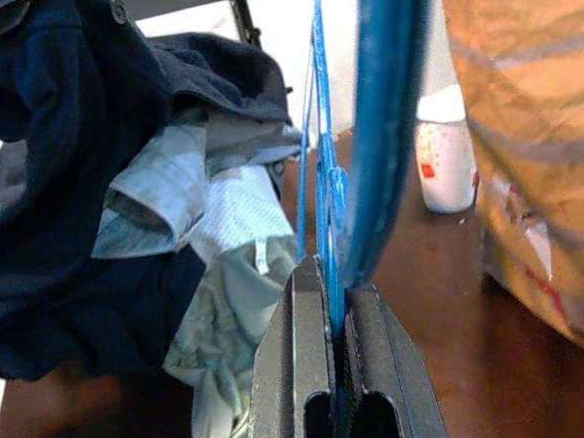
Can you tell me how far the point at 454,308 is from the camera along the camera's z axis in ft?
1.192

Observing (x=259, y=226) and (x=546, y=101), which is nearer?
(x=546, y=101)

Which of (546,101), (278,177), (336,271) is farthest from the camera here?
(278,177)

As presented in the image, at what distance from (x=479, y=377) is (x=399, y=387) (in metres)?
0.275

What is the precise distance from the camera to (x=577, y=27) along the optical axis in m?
0.183

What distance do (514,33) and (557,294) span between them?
178 mm

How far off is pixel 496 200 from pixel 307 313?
25.8 cm

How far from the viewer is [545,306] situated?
11.63 inches

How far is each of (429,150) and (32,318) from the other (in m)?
0.429

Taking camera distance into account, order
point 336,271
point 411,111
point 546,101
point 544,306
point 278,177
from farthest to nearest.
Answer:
point 278,177 → point 544,306 → point 546,101 → point 336,271 → point 411,111

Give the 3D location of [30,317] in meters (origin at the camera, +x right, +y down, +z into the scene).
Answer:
(-0.189, 0.072, 0.293)

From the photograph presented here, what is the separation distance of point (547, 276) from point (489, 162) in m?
0.087

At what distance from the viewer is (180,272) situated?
0.320 meters

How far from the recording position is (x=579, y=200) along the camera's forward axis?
0.717 feet

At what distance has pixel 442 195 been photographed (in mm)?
501

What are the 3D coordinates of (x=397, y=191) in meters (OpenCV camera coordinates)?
(0.016, -0.004, 0.061)

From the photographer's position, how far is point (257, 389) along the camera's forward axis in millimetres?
67

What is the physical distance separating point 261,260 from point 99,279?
0.431 ft

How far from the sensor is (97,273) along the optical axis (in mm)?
298

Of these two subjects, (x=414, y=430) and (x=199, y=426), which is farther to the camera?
(x=199, y=426)

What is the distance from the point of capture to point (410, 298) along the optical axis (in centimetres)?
38.8

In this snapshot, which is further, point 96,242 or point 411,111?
point 96,242

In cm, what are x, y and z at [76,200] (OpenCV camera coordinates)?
(-15.3, -1.4, 28.6)
